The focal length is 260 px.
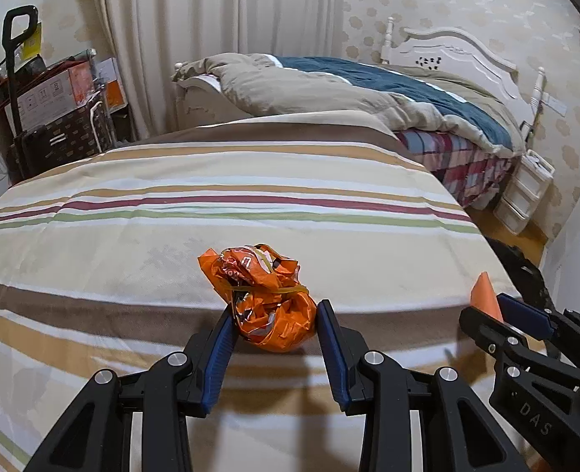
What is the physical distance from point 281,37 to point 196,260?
220.6cm

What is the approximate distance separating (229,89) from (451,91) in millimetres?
1592

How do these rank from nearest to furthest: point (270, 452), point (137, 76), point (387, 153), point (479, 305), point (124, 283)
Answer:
point (270, 452)
point (479, 305)
point (124, 283)
point (387, 153)
point (137, 76)

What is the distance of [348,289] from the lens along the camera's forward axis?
0.173m

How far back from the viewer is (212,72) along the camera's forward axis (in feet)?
2.694

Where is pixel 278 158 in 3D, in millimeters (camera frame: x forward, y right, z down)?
(300, -14, -93)

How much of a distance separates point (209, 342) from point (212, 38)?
200.5 centimetres

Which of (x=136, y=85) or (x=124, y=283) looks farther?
(x=136, y=85)

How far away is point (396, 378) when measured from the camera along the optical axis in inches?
2.51

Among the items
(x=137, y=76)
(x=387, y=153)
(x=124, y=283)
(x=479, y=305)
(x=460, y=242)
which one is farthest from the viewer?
(x=137, y=76)

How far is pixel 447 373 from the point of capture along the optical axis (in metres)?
0.062

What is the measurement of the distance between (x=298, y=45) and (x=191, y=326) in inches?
92.77

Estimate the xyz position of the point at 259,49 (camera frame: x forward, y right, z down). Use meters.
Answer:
(1.621, -0.213, -1.472)

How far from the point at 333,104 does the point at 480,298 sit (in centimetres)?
39.6

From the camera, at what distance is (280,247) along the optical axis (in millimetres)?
197

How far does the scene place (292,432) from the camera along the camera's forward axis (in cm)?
10.3

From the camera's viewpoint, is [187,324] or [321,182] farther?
[321,182]

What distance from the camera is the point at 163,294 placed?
0.516ft

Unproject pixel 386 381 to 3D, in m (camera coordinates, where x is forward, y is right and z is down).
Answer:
(0.063, 0.029, 0.042)

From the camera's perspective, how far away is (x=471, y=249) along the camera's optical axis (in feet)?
0.691

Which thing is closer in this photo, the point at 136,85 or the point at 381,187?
the point at 381,187

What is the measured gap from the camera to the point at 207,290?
0.163 metres

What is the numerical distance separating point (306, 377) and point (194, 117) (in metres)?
1.390
